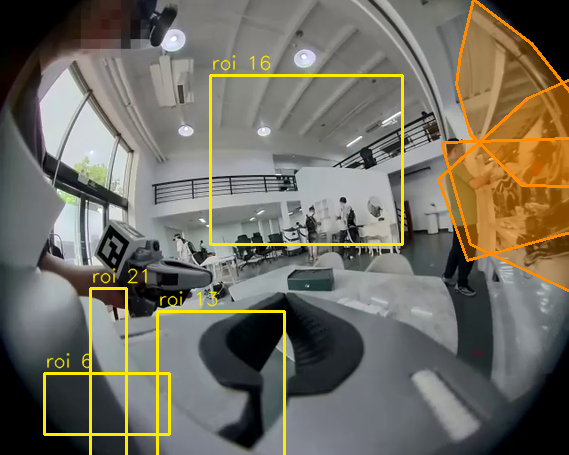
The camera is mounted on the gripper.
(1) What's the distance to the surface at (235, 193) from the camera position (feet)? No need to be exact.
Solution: about 18 feet
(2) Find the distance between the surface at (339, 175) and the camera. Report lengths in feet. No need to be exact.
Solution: about 14 feet
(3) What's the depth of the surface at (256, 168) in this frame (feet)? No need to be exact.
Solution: about 20 feet
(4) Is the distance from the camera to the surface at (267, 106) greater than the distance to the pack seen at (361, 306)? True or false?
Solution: true
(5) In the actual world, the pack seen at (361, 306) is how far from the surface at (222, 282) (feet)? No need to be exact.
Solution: about 11 feet
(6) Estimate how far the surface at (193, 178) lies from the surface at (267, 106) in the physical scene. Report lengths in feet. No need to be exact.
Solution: about 15 feet
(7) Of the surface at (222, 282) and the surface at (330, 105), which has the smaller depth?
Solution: the surface at (222, 282)
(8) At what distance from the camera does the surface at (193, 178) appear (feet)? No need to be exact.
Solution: about 16 feet
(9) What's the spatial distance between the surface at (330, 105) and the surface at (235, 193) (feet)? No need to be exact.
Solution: about 20 feet
